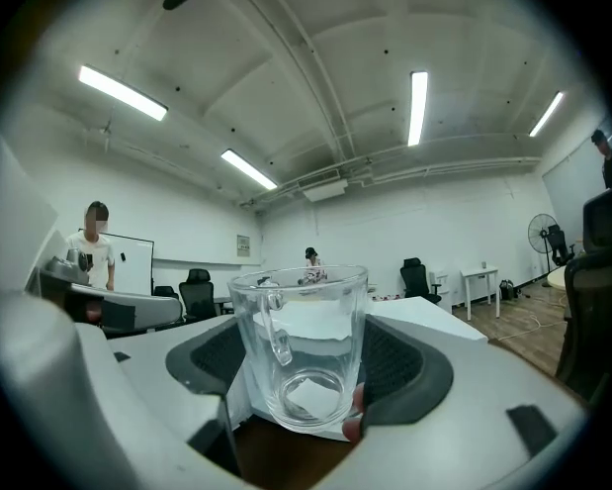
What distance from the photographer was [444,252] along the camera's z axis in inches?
93.25

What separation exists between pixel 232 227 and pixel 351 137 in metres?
3.42

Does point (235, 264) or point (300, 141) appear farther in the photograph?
point (235, 264)

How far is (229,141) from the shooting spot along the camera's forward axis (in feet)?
6.74

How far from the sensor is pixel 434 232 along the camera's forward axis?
8.245 feet

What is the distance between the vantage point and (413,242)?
2.69 meters

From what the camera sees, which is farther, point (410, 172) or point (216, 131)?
point (410, 172)

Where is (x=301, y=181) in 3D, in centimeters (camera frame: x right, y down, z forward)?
(-10.7, -139.2, 313.6)

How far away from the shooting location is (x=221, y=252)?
10.504ft

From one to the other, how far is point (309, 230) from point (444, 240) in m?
3.08

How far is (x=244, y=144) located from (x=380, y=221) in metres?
3.16

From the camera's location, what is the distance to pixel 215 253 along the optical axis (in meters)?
3.04

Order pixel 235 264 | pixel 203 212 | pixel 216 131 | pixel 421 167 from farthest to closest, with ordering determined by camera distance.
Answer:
1. pixel 235 264
2. pixel 203 212
3. pixel 421 167
4. pixel 216 131

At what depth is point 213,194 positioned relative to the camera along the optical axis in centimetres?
312.4

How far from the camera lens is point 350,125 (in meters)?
2.25

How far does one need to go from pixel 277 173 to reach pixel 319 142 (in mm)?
1263

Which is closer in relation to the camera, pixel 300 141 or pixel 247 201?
pixel 300 141

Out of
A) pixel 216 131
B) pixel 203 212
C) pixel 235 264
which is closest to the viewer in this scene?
pixel 216 131

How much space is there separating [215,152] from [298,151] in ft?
5.32

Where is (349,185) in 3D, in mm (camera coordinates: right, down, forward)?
(1082, -1476, 3497)

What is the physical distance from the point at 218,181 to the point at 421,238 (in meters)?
4.42

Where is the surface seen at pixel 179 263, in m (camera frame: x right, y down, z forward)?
(-2.397, 0.356, 2.321)

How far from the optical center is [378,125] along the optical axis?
7.295 ft
